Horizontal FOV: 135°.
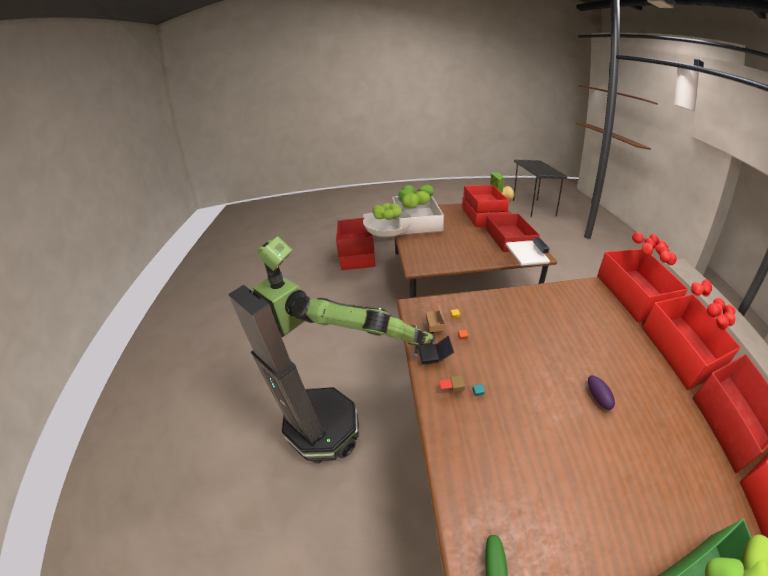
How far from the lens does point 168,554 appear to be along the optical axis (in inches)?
51.78

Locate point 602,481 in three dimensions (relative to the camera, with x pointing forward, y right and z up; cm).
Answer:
(98.9, 92.7, -82.1)

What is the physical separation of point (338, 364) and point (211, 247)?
3386mm

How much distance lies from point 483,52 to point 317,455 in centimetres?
683.4

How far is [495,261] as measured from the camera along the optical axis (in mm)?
2758

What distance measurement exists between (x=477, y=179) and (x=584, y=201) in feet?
7.471

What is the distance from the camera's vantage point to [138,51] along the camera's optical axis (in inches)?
138.01

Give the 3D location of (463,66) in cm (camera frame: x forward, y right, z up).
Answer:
(512.5, 152.8, 425.7)

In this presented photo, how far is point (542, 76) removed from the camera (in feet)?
17.088

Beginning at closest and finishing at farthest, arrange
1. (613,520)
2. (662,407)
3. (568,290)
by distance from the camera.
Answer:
(613,520) → (662,407) → (568,290)

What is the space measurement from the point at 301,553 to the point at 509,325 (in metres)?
1.889

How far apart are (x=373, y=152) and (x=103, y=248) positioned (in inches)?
201.41

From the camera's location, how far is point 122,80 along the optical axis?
3.317 metres

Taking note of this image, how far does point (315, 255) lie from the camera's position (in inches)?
166.29

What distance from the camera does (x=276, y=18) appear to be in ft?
14.016

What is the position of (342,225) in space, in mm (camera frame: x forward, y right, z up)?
(4058, -527, 793)

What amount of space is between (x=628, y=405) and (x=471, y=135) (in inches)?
238.22

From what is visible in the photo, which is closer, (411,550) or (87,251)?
(411,550)

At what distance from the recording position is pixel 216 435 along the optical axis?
2147mm

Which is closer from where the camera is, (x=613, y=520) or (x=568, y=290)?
(x=613, y=520)

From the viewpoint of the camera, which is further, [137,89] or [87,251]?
[137,89]

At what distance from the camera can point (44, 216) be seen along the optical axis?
88.75 inches

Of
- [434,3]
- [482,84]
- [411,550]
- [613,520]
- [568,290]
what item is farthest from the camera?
[482,84]
